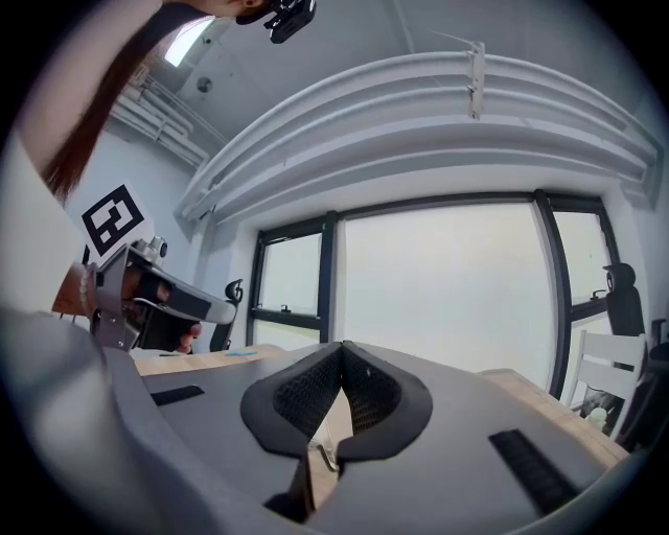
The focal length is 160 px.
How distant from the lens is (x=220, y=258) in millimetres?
1487

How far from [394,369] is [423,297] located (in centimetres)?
102.7

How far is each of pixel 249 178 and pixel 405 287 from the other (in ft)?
4.81

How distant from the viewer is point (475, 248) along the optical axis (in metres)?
0.85

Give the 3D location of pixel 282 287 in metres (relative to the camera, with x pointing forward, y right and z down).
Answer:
(1.427, -0.533, 0.216)

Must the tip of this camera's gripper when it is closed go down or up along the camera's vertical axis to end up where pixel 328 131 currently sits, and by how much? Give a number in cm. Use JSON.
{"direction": "up", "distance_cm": 83.1}

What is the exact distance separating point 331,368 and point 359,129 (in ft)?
3.48

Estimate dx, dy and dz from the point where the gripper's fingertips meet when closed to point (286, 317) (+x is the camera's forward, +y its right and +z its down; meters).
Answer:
(1.185, -0.447, 0.400)

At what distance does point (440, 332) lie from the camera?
0.84m

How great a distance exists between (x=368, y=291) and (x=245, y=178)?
1.34 metres

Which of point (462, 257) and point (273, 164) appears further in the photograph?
point (273, 164)

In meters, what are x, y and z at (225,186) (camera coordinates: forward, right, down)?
(1.171, -1.046, -0.722)

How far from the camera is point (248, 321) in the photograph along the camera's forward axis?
4.719ft

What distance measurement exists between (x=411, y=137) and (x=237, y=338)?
2.17m

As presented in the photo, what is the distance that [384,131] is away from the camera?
29.56 inches

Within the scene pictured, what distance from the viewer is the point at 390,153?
88.4cm

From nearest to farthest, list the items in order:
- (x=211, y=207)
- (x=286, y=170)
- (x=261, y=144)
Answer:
(x=261, y=144)
(x=286, y=170)
(x=211, y=207)

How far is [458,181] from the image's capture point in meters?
0.79

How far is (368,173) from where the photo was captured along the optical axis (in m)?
0.92

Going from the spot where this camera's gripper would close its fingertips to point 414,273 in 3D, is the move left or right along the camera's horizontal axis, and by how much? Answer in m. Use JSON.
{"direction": "right", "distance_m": 0.512}

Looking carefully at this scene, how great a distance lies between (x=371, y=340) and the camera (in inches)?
40.32

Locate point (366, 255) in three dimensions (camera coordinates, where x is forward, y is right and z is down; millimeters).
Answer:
(1180, 205, -73)

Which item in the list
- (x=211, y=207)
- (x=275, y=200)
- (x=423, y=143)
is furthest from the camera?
(x=211, y=207)

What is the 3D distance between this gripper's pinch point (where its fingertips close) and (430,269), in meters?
1.05

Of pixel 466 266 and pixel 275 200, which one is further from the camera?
pixel 275 200

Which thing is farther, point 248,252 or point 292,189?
point 248,252

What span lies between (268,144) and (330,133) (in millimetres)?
473
